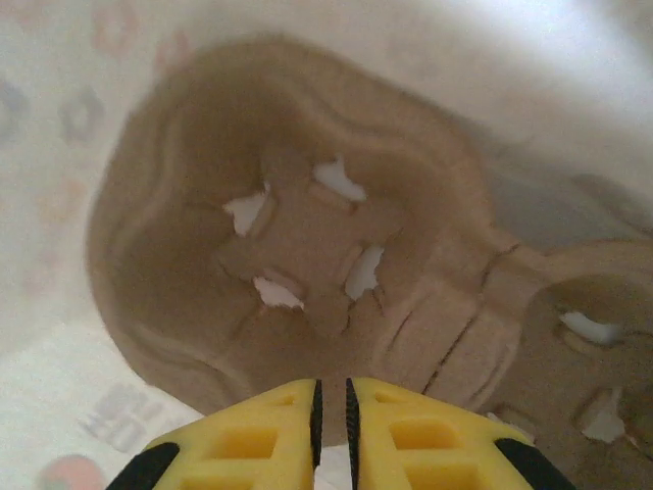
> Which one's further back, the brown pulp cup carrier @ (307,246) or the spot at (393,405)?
Looks like the brown pulp cup carrier @ (307,246).
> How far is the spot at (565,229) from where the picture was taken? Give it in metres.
Its depth is about 0.141 m.
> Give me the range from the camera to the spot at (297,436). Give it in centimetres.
Looks like 6.5 cm.
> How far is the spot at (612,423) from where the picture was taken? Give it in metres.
Around 0.148 m.
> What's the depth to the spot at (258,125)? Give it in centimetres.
I'd say 14.1 cm.
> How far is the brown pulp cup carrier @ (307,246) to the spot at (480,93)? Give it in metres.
roughly 0.082 m
